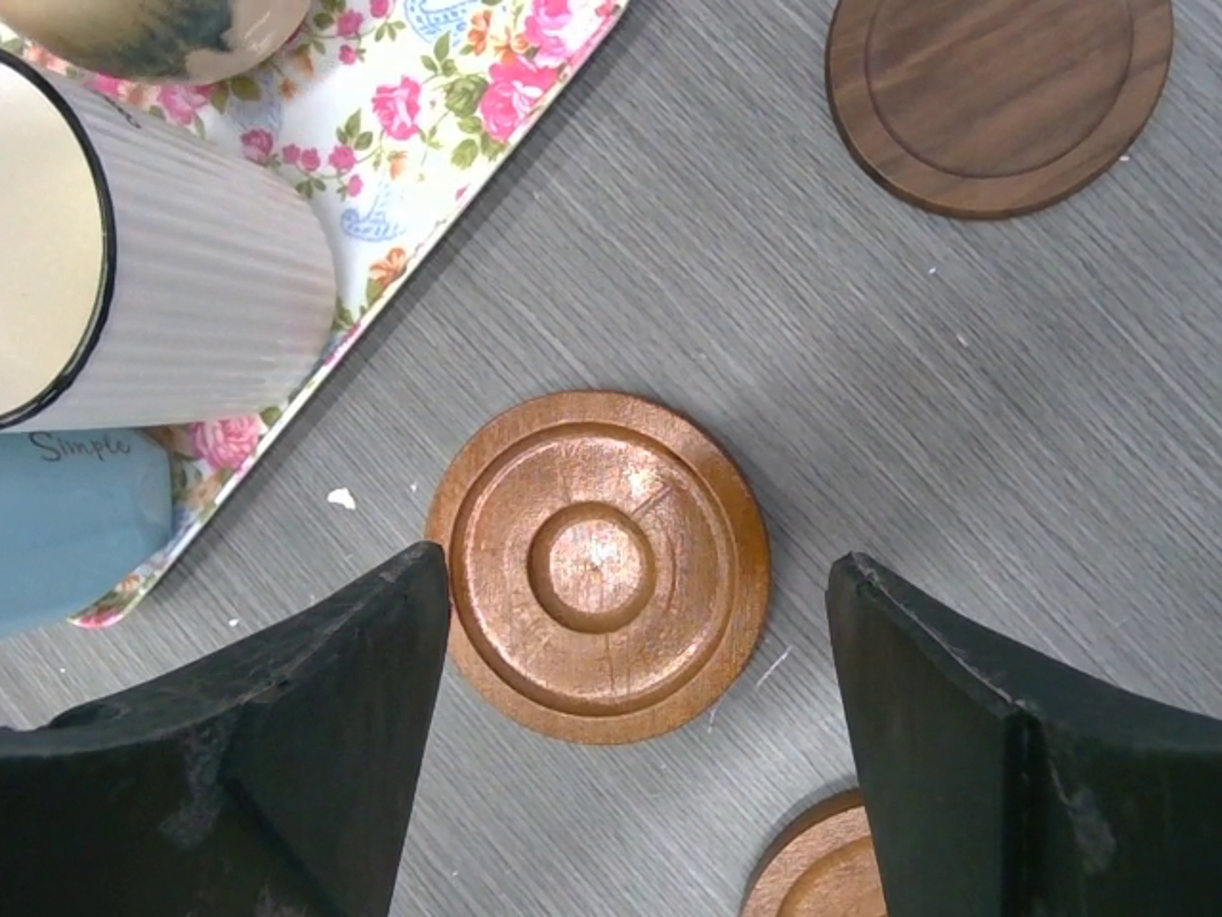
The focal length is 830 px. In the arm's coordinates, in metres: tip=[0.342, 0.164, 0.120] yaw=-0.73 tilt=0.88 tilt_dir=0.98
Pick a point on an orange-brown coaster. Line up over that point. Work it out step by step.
Orange-brown coaster: pixel (598, 524)
Where the gripper would land: (697, 526)
Error right in the picture: about -0.030 m
Error up in the picture: about 0.000 m
Picture right, in the arm's axes = (cos(yaw), sin(yaw)) = (cos(-0.73), sin(-0.73)) = (0.745, -0.667)
Picture up, in the arm's axes = (-sin(yaw), cos(yaw)) = (0.667, 0.745)
Move = error right * picture right + error up * picture up = -0.030 * (0.745, -0.667) + 0.000 * (0.667, 0.745) = (-0.022, 0.020) m
Target = tip + move = (0.342, 0.164) + (-0.022, 0.020) = (0.320, 0.184) m
Distance to move = sqrt((-0.022)^2 + 0.020^2) = 0.030 m
Lined up before the move (within 0.02 m)? 0.030 >= 0.02, so no
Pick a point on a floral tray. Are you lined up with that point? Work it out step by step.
Floral tray: pixel (407, 86)
Where the gripper would land: (697, 526)
Error right in the picture: about -0.091 m
Error up in the picture: about 0.138 m
Picture right, in the arm's axes = (cos(yaw), sin(yaw)) = (cos(-0.73), sin(-0.73)) = (0.745, -0.667)
Picture up, in the arm's axes = (-sin(yaw), cos(yaw)) = (0.667, 0.745)
Move = error right * picture right + error up * picture up = -0.091 * (0.745, -0.667) + 0.138 * (0.667, 0.745) = (0.024, 0.164) m
Target = tip + move = (0.342, 0.164) + (0.024, 0.164) = (0.366, 0.328) m
Distance to move = sqrt(0.024^2 + 0.164^2) = 0.166 m
Lined up (within 0.02 m)? 0.166 >= 0.02, so no
